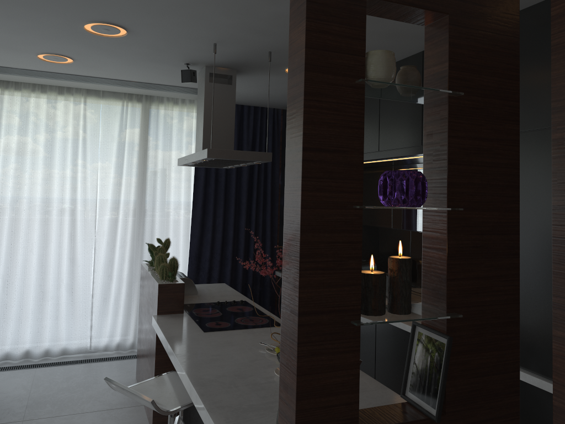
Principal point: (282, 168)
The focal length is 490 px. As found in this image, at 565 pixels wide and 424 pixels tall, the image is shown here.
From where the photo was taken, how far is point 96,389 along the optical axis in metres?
3.87

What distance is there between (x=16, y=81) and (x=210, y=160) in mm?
2407

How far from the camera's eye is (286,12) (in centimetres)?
262

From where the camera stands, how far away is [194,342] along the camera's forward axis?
2.65m

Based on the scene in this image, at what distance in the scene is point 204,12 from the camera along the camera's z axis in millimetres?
2656

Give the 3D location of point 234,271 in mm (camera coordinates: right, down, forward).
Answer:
(-514, 1108, 5251)

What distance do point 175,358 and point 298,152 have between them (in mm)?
1642

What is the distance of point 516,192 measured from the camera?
4.82ft

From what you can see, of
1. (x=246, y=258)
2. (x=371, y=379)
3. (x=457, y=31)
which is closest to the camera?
(x=457, y=31)

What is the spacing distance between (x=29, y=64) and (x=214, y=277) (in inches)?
105

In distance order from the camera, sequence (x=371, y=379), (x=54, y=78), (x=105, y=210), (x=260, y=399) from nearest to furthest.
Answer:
(x=260, y=399) → (x=371, y=379) → (x=54, y=78) → (x=105, y=210)

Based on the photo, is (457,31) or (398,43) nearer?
(457,31)

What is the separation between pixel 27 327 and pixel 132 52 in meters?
2.85

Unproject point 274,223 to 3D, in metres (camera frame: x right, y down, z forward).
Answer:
(-0.09, 0.62, 5.42)

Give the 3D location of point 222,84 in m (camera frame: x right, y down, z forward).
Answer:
(-0.47, -0.65, 3.77)

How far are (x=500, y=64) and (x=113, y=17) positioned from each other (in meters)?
2.15

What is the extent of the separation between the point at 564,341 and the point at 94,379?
358 cm

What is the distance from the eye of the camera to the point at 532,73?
7.86ft

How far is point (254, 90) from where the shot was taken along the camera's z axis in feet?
15.0

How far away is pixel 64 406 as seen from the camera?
11.6ft

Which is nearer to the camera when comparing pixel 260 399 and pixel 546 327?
pixel 260 399

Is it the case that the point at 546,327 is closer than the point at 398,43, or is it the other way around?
the point at 546,327

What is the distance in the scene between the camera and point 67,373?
4.19m
